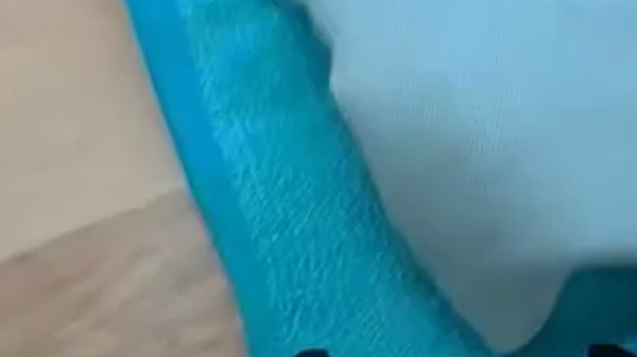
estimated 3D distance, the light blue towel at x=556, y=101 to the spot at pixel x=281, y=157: 52mm.
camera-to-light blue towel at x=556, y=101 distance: 123mm.
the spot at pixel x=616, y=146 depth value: 119mm.
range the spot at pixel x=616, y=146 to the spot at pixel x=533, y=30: 28mm.
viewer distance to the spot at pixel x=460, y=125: 119mm.
